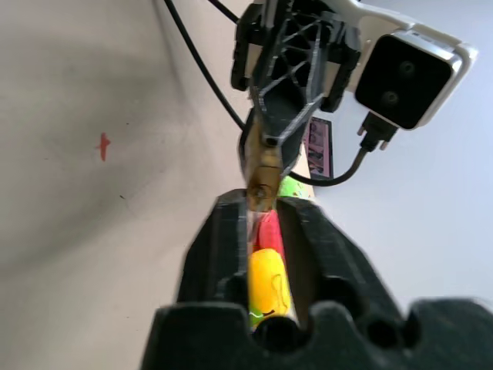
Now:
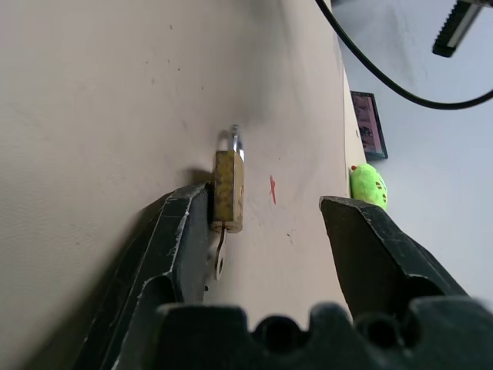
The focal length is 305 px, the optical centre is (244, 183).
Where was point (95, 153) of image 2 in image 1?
out of view
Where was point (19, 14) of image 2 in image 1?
out of view
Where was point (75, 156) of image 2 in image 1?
out of view
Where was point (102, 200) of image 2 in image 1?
out of view
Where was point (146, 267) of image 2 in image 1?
on the gripper
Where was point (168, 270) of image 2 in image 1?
on the gripper
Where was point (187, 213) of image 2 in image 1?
on the gripper
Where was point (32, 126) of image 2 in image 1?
out of view
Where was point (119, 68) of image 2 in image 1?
out of view
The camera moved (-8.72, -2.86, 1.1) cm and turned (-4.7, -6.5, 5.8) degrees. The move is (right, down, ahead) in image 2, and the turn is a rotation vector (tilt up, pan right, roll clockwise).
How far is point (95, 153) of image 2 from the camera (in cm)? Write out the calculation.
Same point in image 1: out of view, so can't triangulate
Depth by eye ~ 8.0 cm
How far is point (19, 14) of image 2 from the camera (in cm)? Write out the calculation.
Same point in image 1: out of view, so can't triangulate
Depth by eye ~ 7.0 cm
